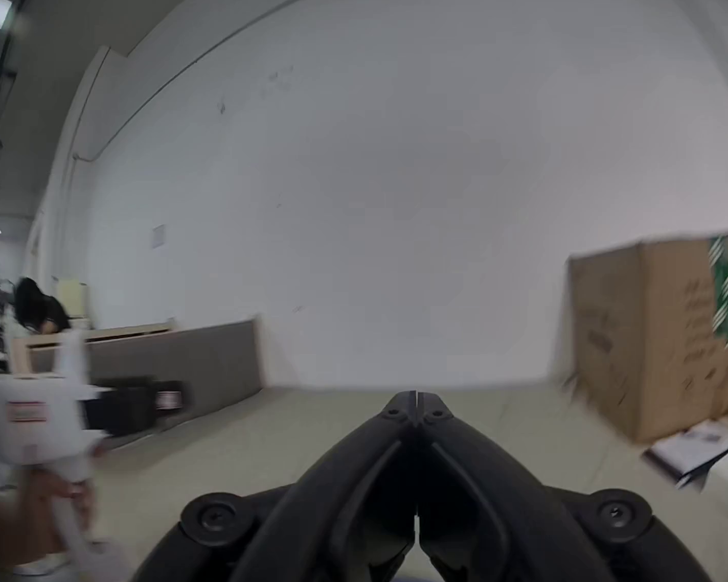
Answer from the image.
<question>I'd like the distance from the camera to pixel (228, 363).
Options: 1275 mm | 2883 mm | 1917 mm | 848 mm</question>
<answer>1275 mm</answer>
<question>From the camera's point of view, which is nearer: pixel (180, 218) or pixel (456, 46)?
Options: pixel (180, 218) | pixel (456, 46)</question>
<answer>pixel (456, 46)</answer>
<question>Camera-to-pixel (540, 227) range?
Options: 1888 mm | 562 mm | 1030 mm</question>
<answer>1030 mm</answer>
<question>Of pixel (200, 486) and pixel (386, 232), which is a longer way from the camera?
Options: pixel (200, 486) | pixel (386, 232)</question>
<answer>pixel (386, 232)</answer>
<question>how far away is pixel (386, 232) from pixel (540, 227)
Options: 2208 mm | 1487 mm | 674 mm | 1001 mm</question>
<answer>674 mm</answer>
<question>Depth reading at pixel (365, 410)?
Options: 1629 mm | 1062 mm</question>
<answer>1062 mm</answer>
